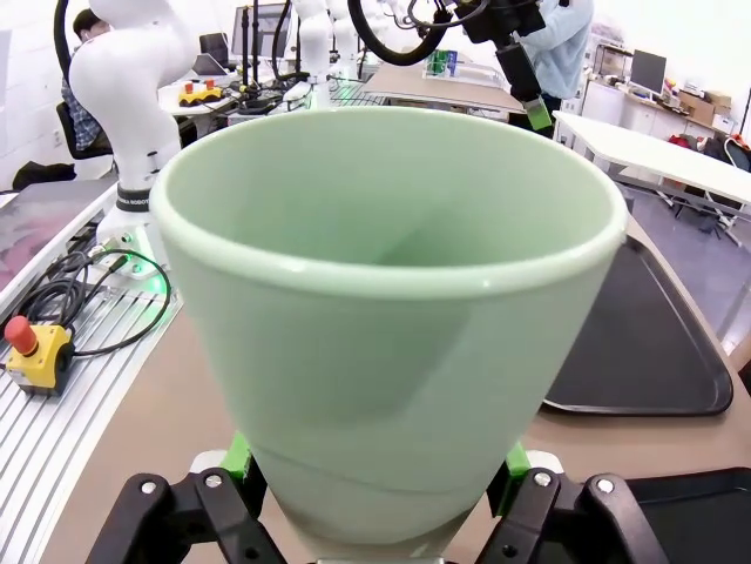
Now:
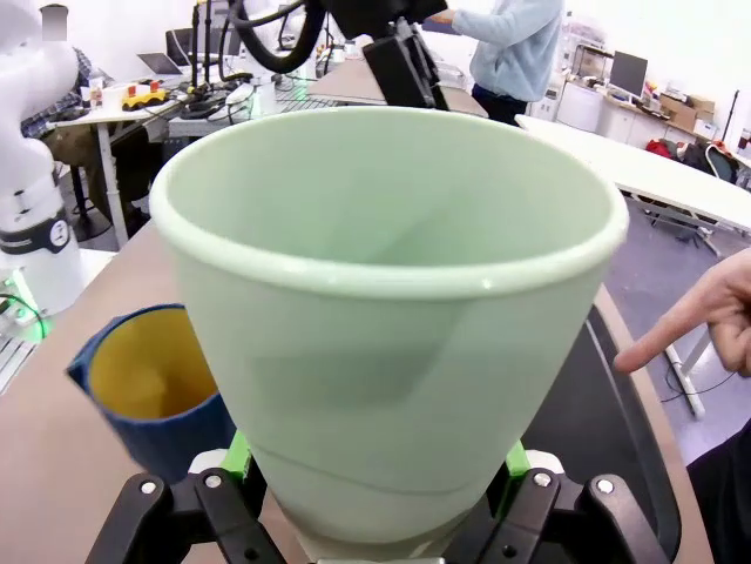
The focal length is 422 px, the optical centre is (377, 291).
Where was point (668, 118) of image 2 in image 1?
[687, 113]
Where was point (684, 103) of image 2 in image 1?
[702, 99]
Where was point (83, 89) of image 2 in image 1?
hidden
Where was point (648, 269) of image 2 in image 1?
[673, 258]
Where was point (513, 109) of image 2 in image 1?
[550, 106]
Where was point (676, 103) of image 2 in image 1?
[694, 99]
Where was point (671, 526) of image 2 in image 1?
[724, 383]
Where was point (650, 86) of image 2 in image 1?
[669, 83]
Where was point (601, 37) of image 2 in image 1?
[619, 36]
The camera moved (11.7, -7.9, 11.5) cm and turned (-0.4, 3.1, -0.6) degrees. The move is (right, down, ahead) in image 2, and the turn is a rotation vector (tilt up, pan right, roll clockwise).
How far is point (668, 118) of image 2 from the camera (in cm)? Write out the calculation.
In image 1: (687, 113)
Lens distortion: too large to triangulate
Estimated depth ≈ 283.9 cm
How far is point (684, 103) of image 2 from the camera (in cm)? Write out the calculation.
In image 1: (702, 99)
Lens distortion: too large to triangulate
Estimated depth ≈ 277.6 cm
